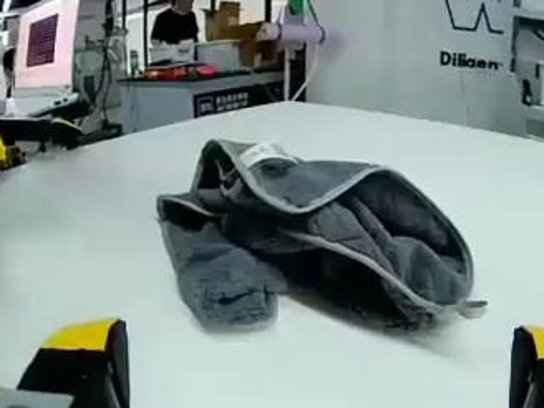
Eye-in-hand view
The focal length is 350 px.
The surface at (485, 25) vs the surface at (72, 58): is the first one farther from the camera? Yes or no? Yes
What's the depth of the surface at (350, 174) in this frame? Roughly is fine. Approximately 295 mm
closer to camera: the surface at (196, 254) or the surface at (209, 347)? The surface at (209, 347)
